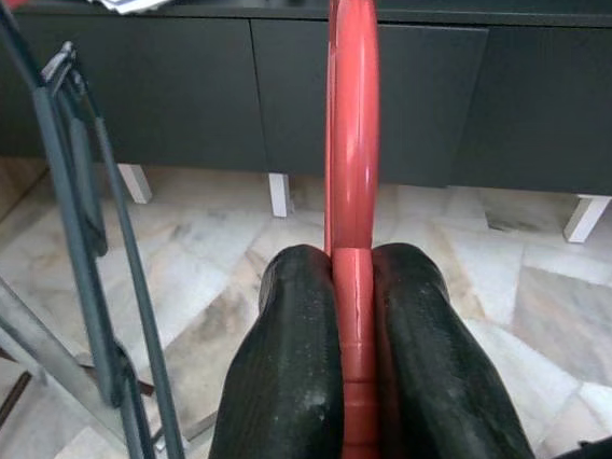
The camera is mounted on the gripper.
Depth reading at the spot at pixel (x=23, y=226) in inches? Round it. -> 45
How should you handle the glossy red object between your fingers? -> Grip firmly but gently so it doesn't slip.
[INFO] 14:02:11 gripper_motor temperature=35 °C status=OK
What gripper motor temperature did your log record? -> 35 °C
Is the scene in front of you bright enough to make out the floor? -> Yes, the lighting is bright enough to see the floor clearly.
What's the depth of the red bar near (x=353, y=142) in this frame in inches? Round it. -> 3
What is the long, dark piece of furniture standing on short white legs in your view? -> It is a low cabinet, like a sideboard.
